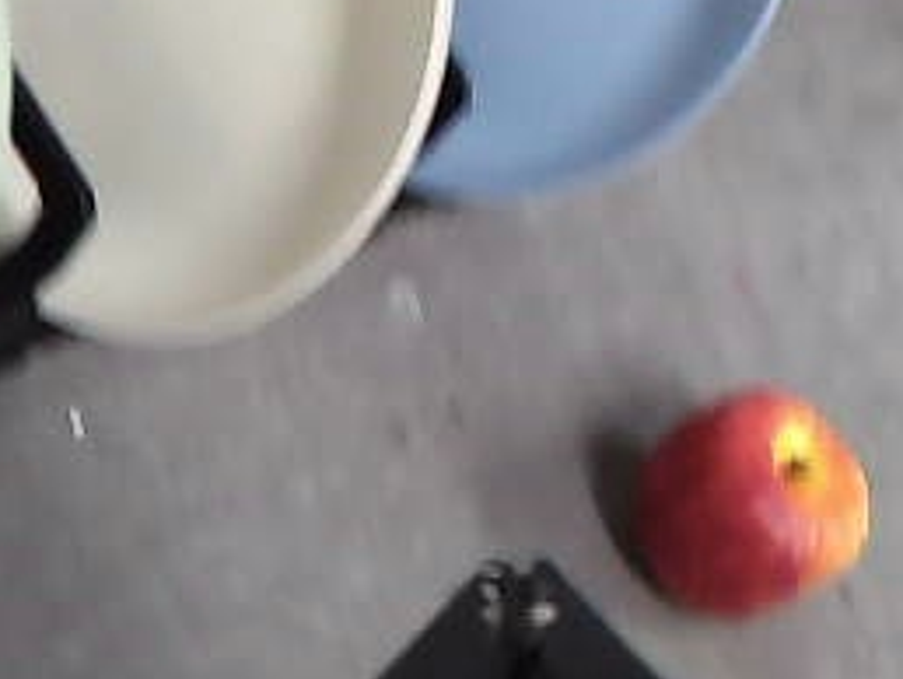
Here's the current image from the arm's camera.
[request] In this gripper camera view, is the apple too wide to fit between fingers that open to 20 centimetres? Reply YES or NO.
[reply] NO
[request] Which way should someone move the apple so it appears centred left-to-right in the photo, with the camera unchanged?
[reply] left
